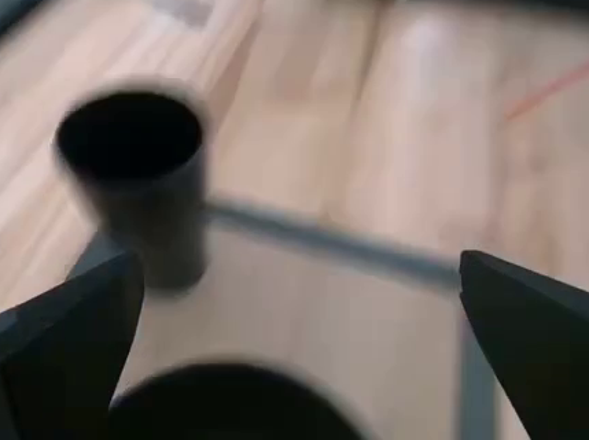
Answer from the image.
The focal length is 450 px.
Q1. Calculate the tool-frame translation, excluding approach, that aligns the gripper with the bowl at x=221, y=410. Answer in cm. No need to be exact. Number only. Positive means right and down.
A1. (-3, 13)

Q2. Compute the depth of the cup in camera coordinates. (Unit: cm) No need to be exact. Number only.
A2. 28

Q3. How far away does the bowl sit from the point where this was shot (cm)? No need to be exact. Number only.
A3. 23

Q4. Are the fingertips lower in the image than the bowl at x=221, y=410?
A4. no

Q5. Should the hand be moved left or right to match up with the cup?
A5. left

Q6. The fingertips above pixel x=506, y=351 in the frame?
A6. yes

